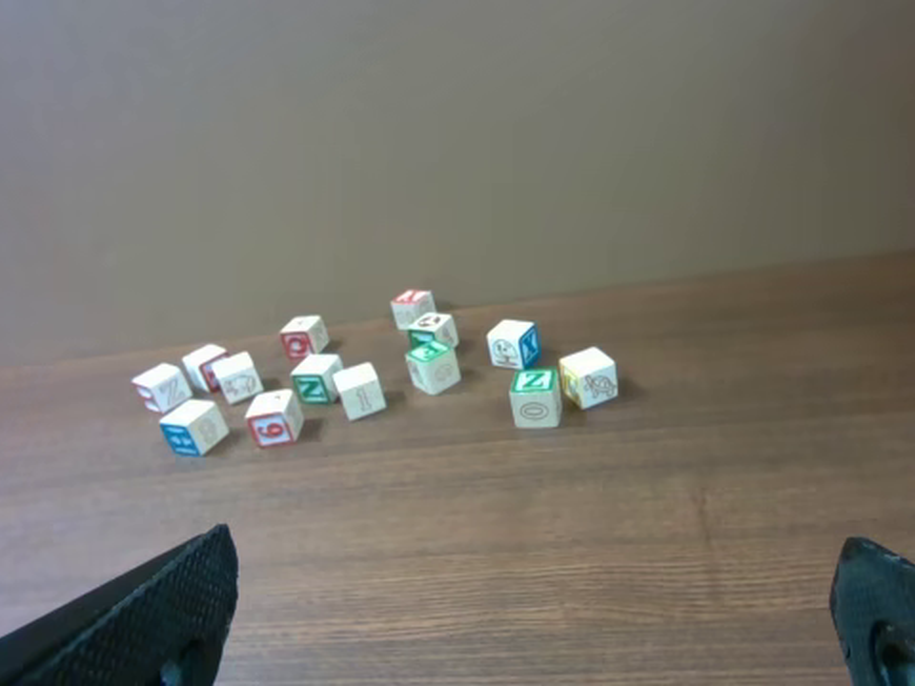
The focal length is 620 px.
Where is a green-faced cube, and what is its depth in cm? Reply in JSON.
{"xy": [433, 368], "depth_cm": 49.2}
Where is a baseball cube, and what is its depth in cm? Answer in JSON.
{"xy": [271, 418], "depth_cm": 45.4}
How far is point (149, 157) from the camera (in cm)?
57.3
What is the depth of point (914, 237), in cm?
60.0
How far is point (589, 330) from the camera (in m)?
0.552
